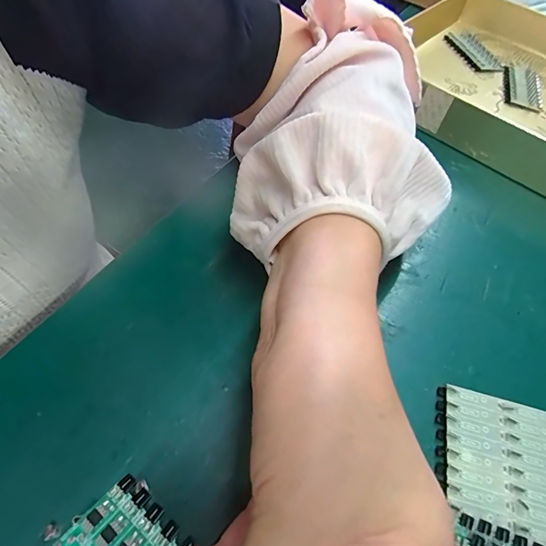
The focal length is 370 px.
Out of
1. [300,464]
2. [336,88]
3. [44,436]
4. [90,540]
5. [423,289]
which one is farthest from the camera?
[423,289]

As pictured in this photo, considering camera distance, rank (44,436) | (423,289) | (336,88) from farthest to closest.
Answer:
(423,289) → (336,88) → (44,436)

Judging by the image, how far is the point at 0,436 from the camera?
0.18 meters

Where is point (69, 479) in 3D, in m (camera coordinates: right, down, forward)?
(-0.094, 0.095, 0.174)

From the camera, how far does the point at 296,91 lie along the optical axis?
23.4 centimetres

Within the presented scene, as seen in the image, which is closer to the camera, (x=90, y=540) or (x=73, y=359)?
(x=90, y=540)

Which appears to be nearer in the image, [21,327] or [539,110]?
[21,327]

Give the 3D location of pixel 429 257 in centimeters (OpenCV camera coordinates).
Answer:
(11.4, -1.1, 26.4)

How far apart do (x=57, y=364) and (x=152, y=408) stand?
0.188 feet

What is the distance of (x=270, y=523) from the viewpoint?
0.343ft

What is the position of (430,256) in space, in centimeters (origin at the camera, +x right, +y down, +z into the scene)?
(11.4, -1.2, 26.5)

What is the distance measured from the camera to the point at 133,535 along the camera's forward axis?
0.430ft

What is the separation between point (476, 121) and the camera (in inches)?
11.94

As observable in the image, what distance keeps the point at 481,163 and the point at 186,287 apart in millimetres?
279

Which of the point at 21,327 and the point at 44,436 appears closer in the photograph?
the point at 44,436

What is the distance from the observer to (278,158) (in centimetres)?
18.9

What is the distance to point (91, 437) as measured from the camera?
7.27 inches

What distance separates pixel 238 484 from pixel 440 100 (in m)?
0.32

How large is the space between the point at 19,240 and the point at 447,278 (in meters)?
0.27

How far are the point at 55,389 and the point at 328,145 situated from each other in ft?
0.61

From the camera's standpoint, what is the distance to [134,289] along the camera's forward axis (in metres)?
0.23

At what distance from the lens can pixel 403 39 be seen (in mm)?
234

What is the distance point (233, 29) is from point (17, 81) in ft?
0.38
